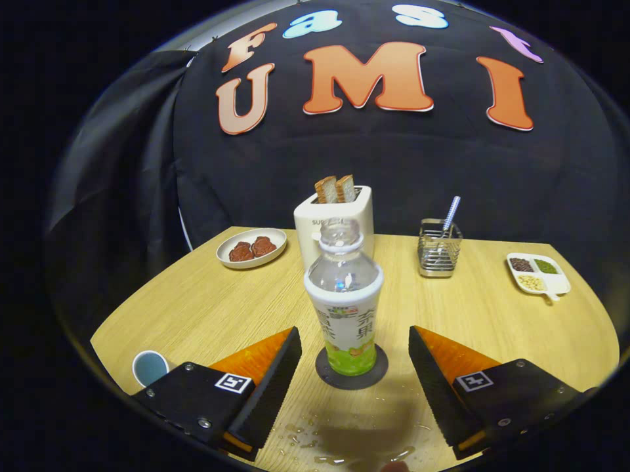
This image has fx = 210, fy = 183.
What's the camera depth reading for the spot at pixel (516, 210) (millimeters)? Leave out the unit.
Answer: 381
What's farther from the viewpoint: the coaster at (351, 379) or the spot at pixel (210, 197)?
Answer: spot at pixel (210, 197)
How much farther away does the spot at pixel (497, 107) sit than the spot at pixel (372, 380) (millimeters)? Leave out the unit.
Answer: 98
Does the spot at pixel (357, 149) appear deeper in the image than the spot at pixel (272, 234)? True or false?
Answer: false
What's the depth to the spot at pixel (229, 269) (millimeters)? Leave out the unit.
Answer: 499
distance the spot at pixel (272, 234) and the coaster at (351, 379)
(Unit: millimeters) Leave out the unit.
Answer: 484
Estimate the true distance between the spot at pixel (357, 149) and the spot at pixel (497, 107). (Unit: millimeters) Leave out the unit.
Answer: 413
